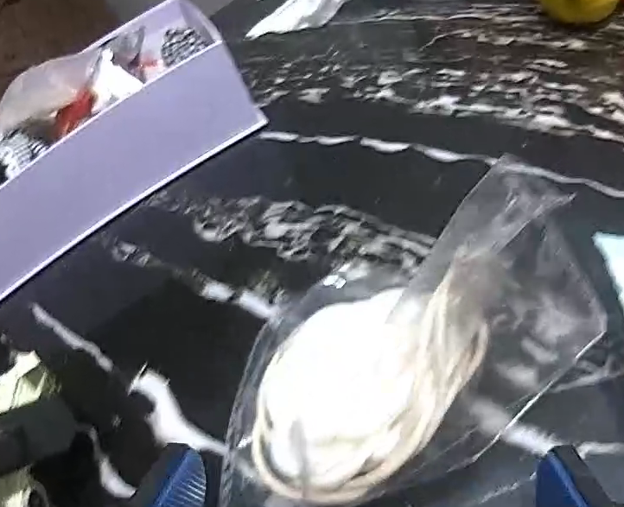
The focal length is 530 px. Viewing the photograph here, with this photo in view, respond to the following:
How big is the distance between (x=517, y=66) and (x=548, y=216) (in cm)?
11.9

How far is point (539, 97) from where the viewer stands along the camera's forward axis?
229mm

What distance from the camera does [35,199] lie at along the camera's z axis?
27.4 cm

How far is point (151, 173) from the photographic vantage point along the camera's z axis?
29.4 cm

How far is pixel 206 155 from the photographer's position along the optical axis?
0.300m

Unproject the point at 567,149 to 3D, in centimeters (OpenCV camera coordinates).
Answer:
(10.3, -4.5, 19.7)

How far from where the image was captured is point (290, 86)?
329 millimetres

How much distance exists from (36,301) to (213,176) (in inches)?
4.89

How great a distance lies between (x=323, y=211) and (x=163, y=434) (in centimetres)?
11.2

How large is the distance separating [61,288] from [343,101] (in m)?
0.187

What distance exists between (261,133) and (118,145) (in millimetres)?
81

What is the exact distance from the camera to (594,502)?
0.251ft

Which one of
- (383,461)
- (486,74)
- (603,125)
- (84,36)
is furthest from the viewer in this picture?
(84,36)

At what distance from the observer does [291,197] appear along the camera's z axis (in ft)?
0.794

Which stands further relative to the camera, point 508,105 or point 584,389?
point 508,105

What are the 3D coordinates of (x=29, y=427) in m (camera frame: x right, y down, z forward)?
(-0.089, 0.051, 0.142)

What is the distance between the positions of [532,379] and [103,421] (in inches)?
6.25

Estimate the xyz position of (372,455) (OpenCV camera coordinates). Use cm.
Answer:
(1.4, 5.0, 12.4)

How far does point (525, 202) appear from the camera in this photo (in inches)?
7.33

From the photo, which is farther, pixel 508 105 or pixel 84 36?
pixel 84 36

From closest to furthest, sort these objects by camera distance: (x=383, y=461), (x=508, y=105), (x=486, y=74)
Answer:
(x=383, y=461) < (x=508, y=105) < (x=486, y=74)

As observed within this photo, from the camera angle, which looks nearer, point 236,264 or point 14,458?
point 14,458

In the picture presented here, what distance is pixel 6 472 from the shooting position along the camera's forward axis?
0.130 meters
